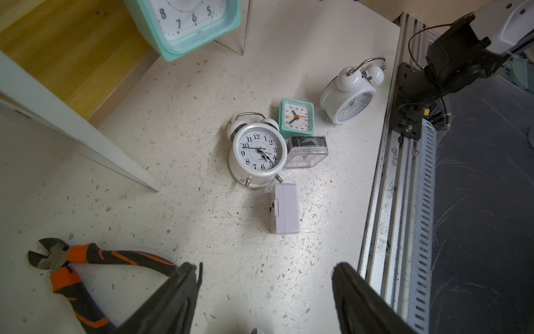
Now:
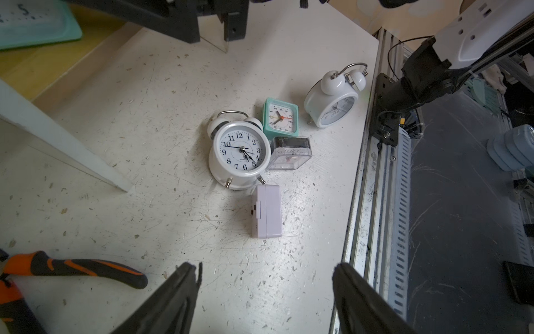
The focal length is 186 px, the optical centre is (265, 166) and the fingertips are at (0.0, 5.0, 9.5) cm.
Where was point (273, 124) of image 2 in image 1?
[289, 123]
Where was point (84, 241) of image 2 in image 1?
[125, 235]
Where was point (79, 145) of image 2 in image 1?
[119, 152]
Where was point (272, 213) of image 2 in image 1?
[289, 211]
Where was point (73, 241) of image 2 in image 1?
[117, 235]
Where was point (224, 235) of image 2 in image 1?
[245, 230]
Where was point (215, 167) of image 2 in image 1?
[235, 167]
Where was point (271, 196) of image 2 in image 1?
[288, 194]
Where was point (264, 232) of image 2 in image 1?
[282, 228]
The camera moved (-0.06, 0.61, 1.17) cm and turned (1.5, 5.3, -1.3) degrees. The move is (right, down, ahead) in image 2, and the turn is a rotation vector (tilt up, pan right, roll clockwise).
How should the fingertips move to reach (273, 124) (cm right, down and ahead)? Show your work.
Match in image 1: (289, 123)
Lens distortion: small
With the camera's turn undone = (289, 123) rotated by (-1.5, -5.3, 1.3) degrees = (272, 129)
Parallax in y = 129 - 124 = 5 px, too small to triangulate
Depth by eye ≈ 30.5 cm
Right of the camera ≈ 1.3 cm
Down from the camera ≈ -6.5 cm
Offset = (right, down, depth) - fingertips = (1.3, -6.5, 30.5) - (0.0, 5.0, 9.5) = (1.3, -11.5, 21.0) cm
Would closing now pinch that exact spot? no
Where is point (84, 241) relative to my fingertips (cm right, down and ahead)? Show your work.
Match in image 1: (125, 235)
Lens distortion: small
With the camera's turn undone = (125, 235) rotated by (-1.5, -5.3, 1.3) degrees = (92, 243)
Parallax in x = 92 - 84 = 8 px, too small to triangulate
Depth by eye ≈ 20.6 cm
Right of the camera ≈ -20.1 cm
Down from the camera ≈ 7.7 cm
Offset = (right, down, depth) - fingertips = (-20.1, 7.7, 20.6) - (0.0, 5.0, 9.5) = (-20.1, 2.7, 11.1) cm
Would closing now pinch that exact spot? no
